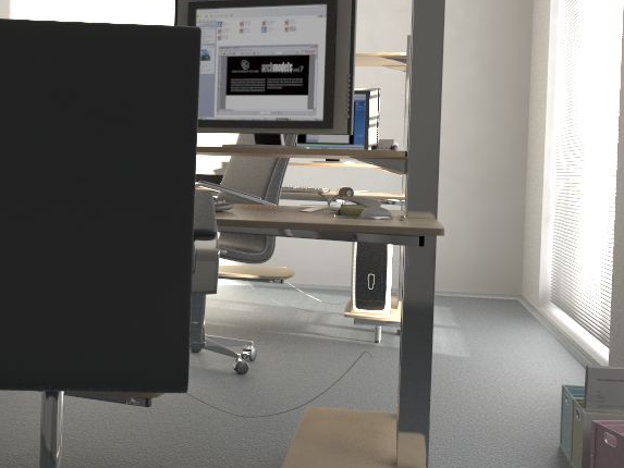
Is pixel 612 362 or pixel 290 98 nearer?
pixel 290 98

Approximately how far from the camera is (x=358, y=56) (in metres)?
5.11

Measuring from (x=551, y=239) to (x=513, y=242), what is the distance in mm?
817

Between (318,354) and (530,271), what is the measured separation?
2.47 meters

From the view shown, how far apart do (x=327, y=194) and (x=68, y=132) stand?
3328 millimetres

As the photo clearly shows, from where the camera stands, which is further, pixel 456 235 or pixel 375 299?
pixel 456 235

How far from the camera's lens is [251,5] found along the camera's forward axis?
2.58 m

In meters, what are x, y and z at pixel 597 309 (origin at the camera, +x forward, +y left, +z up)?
(4.73, -1.34, -0.36)

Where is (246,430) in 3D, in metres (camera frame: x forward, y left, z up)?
(3.11, 0.21, -0.63)

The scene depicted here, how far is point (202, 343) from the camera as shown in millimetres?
1803

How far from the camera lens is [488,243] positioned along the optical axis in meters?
6.91

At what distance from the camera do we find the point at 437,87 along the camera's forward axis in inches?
89.6

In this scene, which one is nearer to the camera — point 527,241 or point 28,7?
point 28,7

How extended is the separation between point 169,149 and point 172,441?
1657 mm

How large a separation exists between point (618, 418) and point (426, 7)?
1.28 meters

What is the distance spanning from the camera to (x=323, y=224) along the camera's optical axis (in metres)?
1.90

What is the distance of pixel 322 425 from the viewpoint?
2.69m

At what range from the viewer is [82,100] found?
1.44 metres

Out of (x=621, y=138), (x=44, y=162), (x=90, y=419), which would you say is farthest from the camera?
(x=621, y=138)

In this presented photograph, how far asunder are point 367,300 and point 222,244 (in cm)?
92

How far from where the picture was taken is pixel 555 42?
6015 millimetres

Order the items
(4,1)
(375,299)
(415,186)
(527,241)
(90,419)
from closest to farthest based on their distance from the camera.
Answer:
(415,186) < (90,419) < (375,299) < (4,1) < (527,241)

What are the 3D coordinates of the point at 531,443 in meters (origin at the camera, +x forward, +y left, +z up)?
(3.15, -0.69, -0.66)
